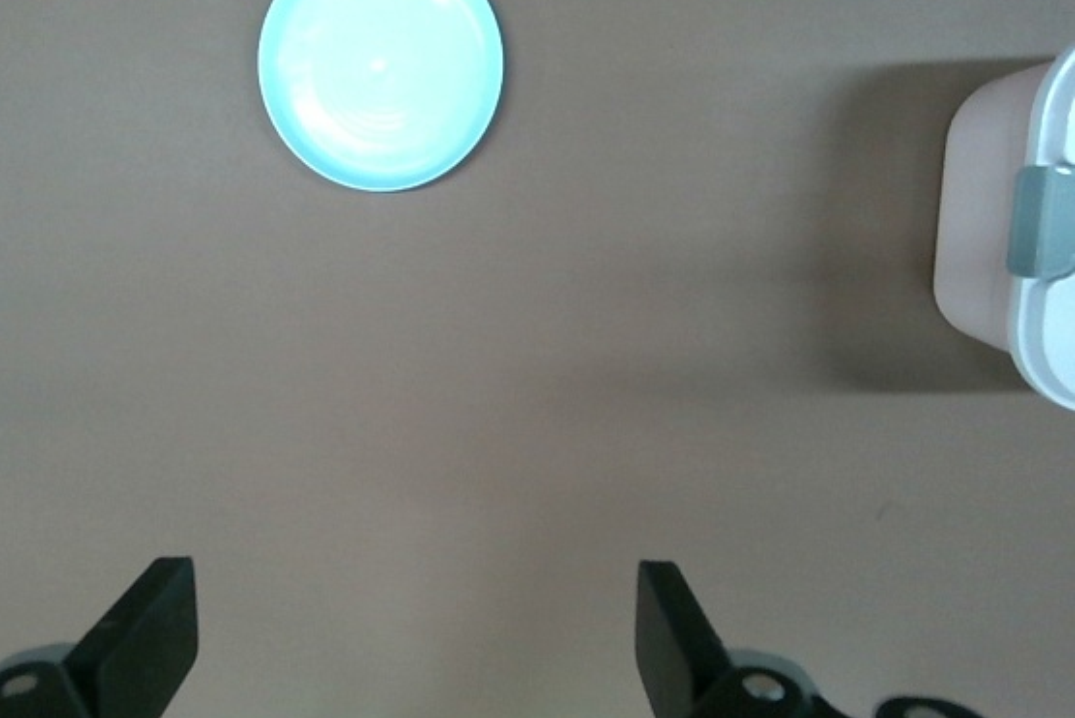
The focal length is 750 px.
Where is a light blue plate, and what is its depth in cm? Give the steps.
Pixel: (381, 62)
Endpoints: (258, 63), (503, 63)
Size in the image = 503 - 258 = 245 px
Real size ≈ 18.7 cm
Distance from the camera = focal length · real size / size in the image = 750 · 18.7 / 245 = 57.2 cm
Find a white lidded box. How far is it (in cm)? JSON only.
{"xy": [1017, 233], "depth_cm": 44.0}
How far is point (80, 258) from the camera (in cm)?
61.9
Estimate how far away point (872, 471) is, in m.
0.624
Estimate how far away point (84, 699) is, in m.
0.110
